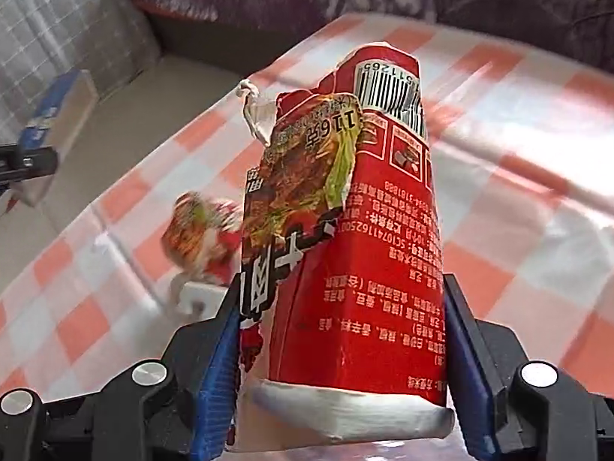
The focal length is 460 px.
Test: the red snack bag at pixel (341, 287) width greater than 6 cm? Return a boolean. false
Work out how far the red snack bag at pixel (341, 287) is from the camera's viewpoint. Somewhere near 8.9 cm.
